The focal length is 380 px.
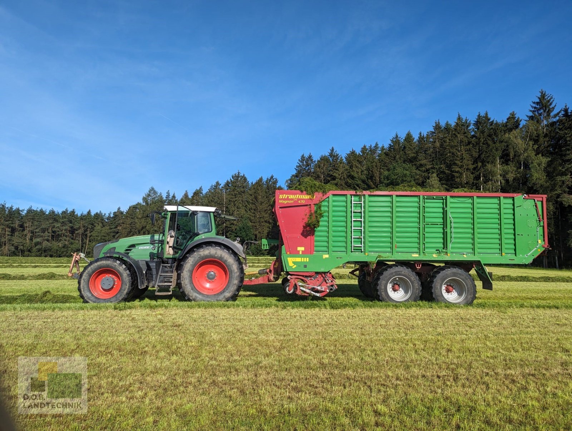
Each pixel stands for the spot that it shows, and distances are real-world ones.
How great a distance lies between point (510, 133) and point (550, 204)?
12.4m

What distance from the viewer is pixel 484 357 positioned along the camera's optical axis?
532cm

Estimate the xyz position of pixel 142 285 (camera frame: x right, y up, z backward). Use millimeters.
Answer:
(-3807, -1873, -10094)

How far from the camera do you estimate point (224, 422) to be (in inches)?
133

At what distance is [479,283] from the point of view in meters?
16.2

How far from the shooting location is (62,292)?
12.5 m

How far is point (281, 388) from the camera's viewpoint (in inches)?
162

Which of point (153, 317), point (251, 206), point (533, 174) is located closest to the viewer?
point (153, 317)

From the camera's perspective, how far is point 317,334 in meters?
6.48

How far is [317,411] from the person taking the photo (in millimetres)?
3625

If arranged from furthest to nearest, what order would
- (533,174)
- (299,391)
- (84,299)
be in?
1. (533,174)
2. (84,299)
3. (299,391)

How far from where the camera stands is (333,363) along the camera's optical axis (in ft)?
16.2

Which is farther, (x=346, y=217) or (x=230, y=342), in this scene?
(x=346, y=217)

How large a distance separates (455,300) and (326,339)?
5874mm

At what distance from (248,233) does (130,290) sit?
4745 centimetres

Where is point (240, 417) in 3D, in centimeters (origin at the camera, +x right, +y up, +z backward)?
(-42, -185, -347)

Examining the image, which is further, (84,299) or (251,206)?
(251,206)

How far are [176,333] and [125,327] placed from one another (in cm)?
115

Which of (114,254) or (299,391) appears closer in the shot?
(299,391)

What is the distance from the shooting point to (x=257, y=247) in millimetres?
51188

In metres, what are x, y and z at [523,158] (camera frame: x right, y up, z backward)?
(25.46, 6.14, -40.75)

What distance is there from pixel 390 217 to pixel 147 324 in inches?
275

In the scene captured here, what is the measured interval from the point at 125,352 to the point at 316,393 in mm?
2889
